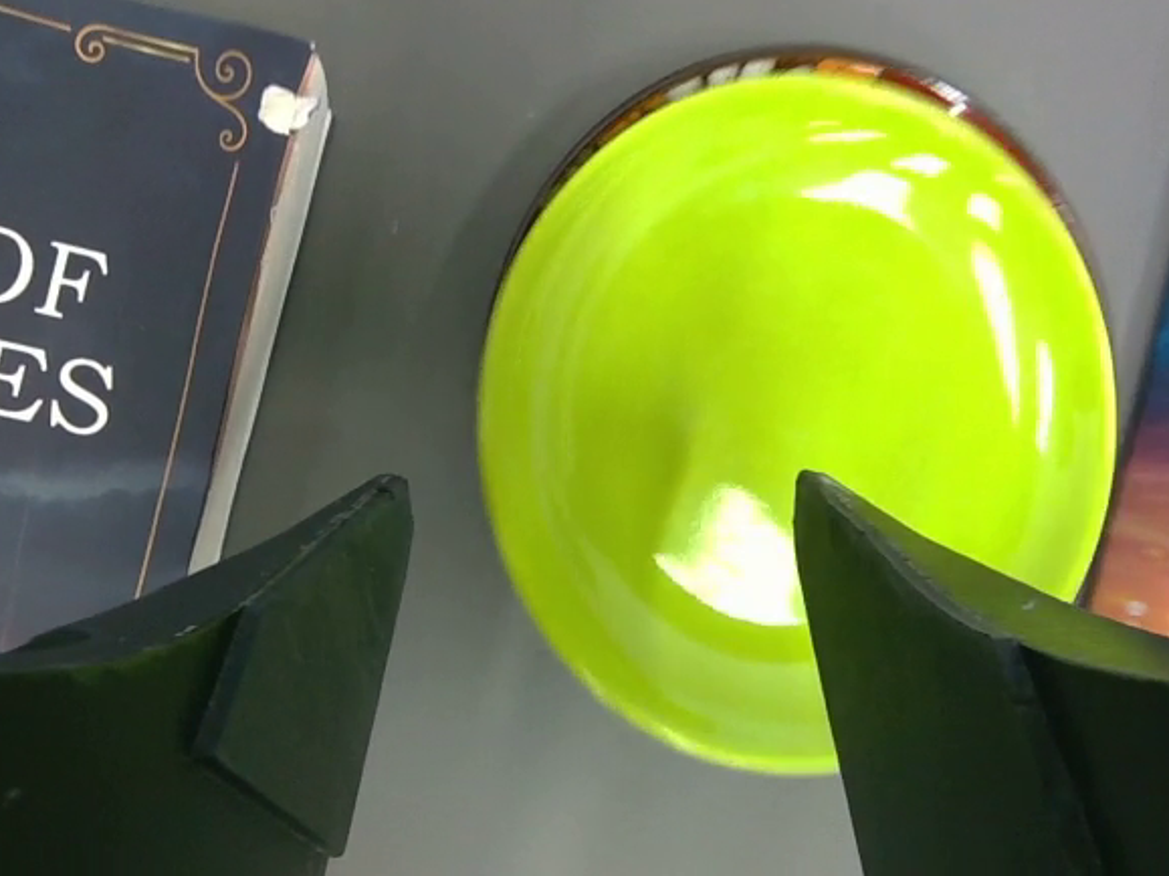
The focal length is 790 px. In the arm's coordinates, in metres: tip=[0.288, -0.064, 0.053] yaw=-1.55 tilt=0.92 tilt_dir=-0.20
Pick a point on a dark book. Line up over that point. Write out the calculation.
Dark book: pixel (132, 144)
Going straight down, the gripper lands at: (569, 482)
Offset right in the image ≈ -0.083 m
Offset up in the image ≈ 0.063 m
Image right, in the arm's axes = (cos(yaw), sin(yaw)) = (cos(-1.55), sin(-1.55)) = (0.021, -1.000)
Image up, in the arm's axes = (-sin(yaw), cos(yaw)) = (1.000, 0.021)
Move = offset right × image right + offset up × image up = -0.083 × (0.021, -1.000) + 0.063 × (1.000, 0.021) = (0.061, 0.084) m
Target = tip + move = (0.288, -0.064) + (0.061, 0.084) = (0.349, 0.020) m
Distance to move = √(0.061² + 0.084²) = 0.104 m
Lined up before moving (within 0.02 m)? 0.104 ≥ 0.02, so no
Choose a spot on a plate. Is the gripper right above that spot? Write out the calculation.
Plate: pixel (796, 269)
Going straight down, the gripper lands at: (569, 482)
Offset right in the image ≈ 0.054 m
Offset up in the image ≈ 0.049 m
Image right, in the arm's axes = (cos(yaw), sin(yaw)) = (cos(-1.55), sin(-1.55)) = (0.021, -1.000)
Image up, in the arm's axes = (-sin(yaw), cos(yaw)) = (1.000, 0.021)
Move = offset right × image right + offset up × image up = 0.054 × (0.021, -1.000) + 0.049 × (1.000, 0.021) = (0.050, -0.053) m
Target = tip + move = (0.288, -0.064) + (0.050, -0.053) = (0.338, -0.117) m
Distance to move = √(0.050² + (-0.053)²) = 0.073 m
Lined up (within 0.02 m)? 0.073 ≥ 0.02, so no
